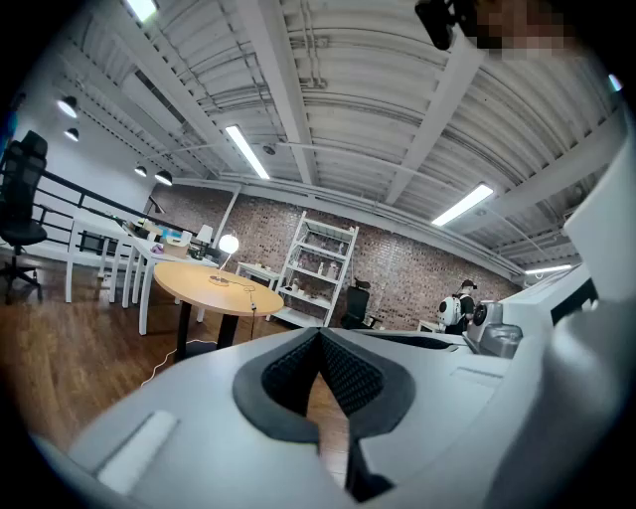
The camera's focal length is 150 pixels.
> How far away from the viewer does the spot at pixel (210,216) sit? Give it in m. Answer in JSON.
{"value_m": 3.539}
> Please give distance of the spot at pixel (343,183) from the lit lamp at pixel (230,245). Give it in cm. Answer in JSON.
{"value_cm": 271.1}
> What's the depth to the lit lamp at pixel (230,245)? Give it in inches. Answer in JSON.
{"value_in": 36.1}
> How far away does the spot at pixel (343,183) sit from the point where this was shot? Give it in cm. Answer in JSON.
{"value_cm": 295.0}
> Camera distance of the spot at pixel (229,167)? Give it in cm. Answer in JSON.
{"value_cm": 338.1}
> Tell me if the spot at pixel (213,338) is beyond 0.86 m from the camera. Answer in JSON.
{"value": true}
